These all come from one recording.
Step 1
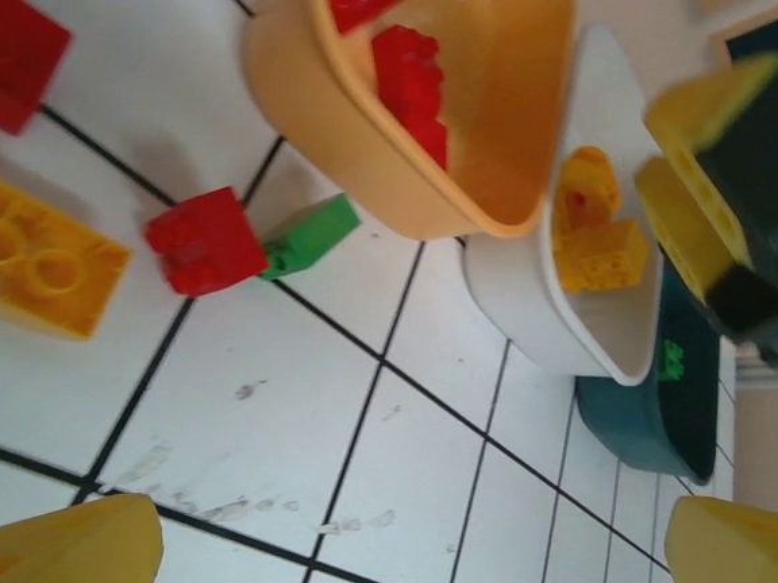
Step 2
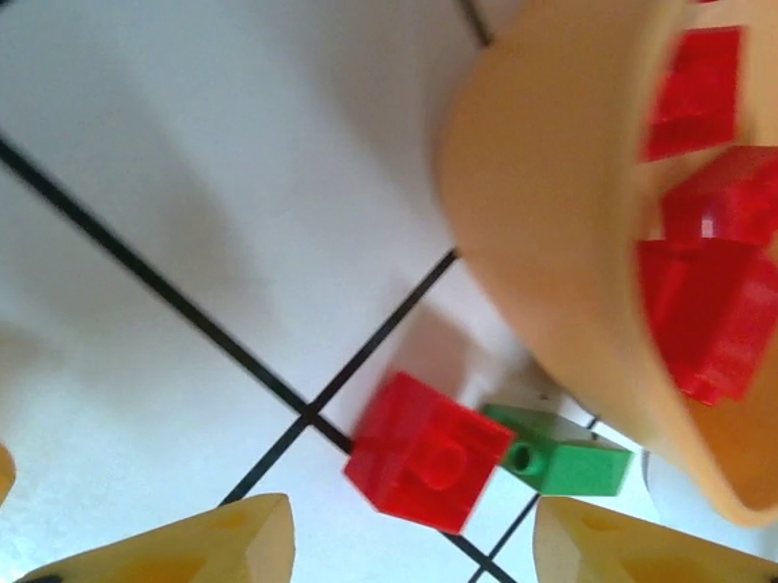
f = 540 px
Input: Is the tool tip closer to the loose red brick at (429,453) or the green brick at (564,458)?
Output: loose red brick
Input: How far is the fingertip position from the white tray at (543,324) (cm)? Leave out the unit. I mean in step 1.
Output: 23.7
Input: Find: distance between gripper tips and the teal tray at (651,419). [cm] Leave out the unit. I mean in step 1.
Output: 33.0
